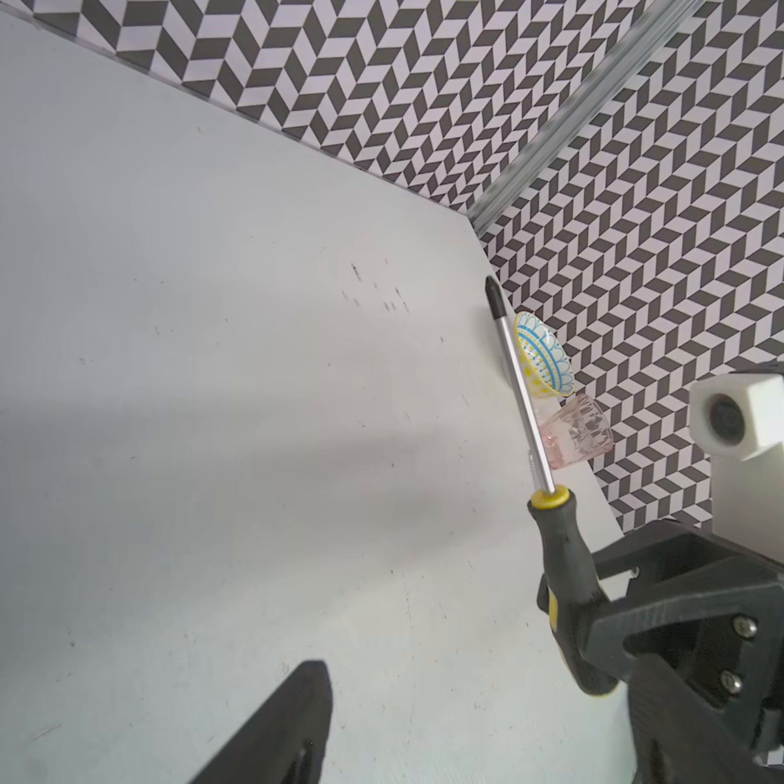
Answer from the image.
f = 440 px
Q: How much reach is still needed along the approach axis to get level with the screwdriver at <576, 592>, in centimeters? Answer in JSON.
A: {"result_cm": 6.0}
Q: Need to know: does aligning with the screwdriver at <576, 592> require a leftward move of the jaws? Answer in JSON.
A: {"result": false}
